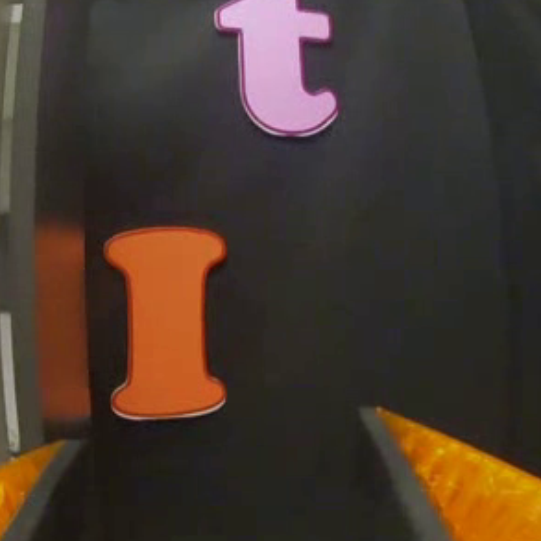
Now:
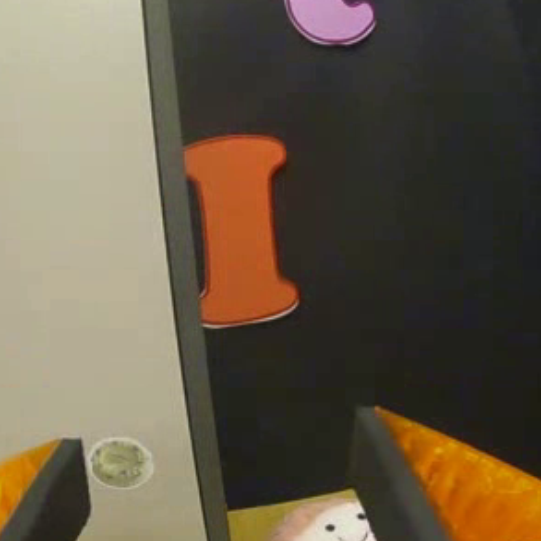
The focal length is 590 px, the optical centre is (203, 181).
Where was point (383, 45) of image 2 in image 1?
[342, 138]
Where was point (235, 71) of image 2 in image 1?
[177, 158]
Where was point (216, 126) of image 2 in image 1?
[153, 216]
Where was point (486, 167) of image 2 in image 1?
[446, 273]
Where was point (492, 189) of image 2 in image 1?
[450, 297]
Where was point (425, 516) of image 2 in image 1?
on the gripper
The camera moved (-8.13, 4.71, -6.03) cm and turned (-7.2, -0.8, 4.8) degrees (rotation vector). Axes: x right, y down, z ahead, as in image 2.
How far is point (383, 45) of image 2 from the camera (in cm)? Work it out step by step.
In image 1: (342, 138)
Lens distortion: too large to triangulate
Depth ~ 88.3 cm
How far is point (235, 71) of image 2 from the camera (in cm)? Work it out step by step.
In image 1: (177, 158)
Lens distortion: too large to triangulate
Depth ~ 84.9 cm
